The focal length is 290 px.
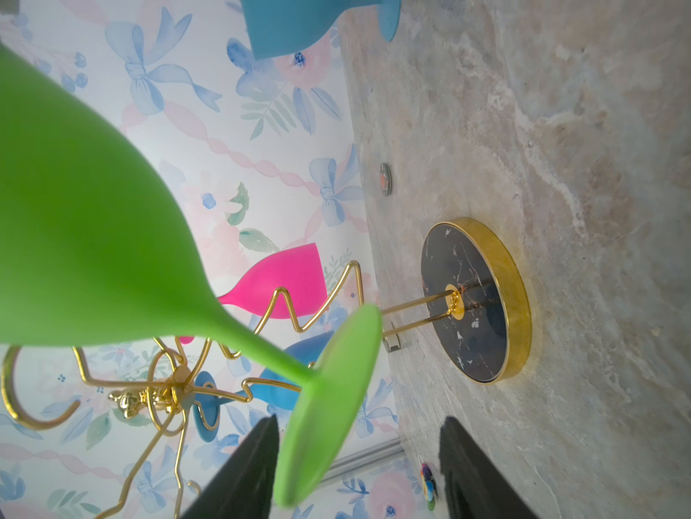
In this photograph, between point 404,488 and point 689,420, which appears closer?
point 689,420

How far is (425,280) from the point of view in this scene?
1.165 feet

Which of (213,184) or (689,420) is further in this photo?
(213,184)

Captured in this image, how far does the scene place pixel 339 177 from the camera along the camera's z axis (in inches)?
26.13

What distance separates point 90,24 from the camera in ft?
1.78

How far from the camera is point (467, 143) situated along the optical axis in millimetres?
254

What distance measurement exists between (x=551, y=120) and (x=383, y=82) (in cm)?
29.3

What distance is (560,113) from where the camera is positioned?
165 millimetres

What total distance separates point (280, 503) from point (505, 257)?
21.5 centimetres

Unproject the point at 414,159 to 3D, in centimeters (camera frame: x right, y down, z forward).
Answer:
(8.8, -11.8, 36.4)

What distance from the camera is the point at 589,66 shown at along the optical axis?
145 mm

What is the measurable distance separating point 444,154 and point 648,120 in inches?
7.01

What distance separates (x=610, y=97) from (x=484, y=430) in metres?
0.32

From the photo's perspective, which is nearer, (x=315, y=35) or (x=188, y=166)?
(x=315, y=35)

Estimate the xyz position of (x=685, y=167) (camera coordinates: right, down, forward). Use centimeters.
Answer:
(14.4, -3.7, 11.6)

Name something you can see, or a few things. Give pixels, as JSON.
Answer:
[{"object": "green wine glass", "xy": [63, 225]}]

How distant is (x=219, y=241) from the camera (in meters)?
0.66

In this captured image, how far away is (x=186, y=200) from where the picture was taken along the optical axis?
628 mm
